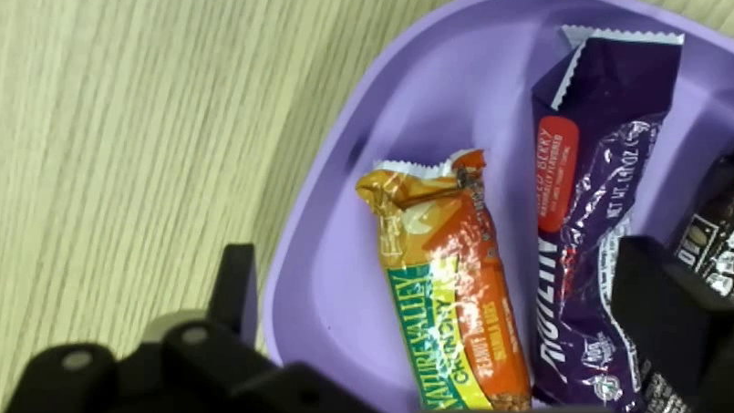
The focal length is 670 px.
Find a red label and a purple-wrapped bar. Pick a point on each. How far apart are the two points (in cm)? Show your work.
Red label: at (557, 136), depth ≈ 21.1 cm
Purple-wrapped bar: at (602, 97), depth ≈ 19.9 cm
Gap across the image ≈ 1.4 cm
Depth gap = 21.1 - 19.9 = 1.2 cm
Straight-line distance = √(gap across the image² + depth gap²) = √(1.4² + 1.2²) = 1.8 cm
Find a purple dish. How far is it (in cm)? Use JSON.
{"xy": [469, 58], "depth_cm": 22.8}
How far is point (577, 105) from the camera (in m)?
0.205
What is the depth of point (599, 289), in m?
0.224
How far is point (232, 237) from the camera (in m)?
0.261
